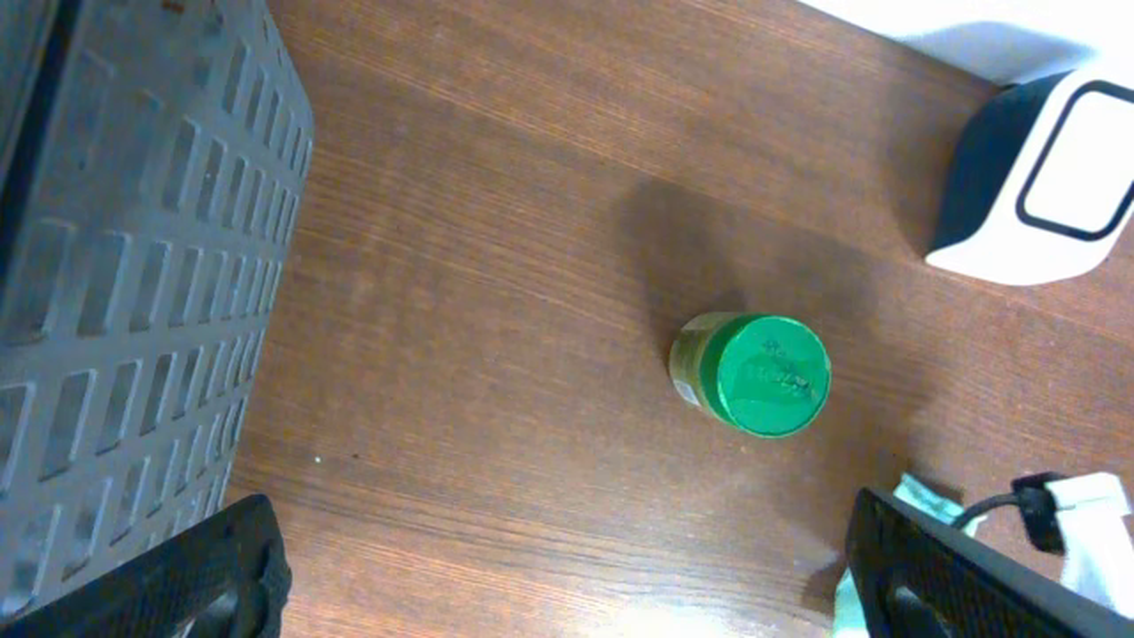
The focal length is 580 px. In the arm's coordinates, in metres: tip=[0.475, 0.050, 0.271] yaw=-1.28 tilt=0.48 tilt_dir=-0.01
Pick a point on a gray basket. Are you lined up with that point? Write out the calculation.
Gray basket: pixel (155, 126)
Spot straight below the gripper: (501, 373)
Gap right in the image ≈ -0.101 m
Gap up in the image ≈ 0.085 m
Image right, in the arm's axes = (cos(yaw), sin(yaw)) = (cos(-1.28), sin(-1.28)) = (0.287, -0.958)
Image up, in the arm's axes = (-sin(yaw), cos(yaw)) = (0.958, 0.287)
Move = gap right × image right + gap up × image up = -0.101 × (0.287, -0.958) + 0.085 × (0.958, 0.287) = (0.052, 0.121) m
New position = tip + move = (0.475, 0.050) + (0.052, 0.121) = (0.527, 0.171) m
Distance to move = √(0.052² + 0.121²) = 0.132 m
Lined up (within 0.02 m)? 0.132 ≥ 0.02, so no
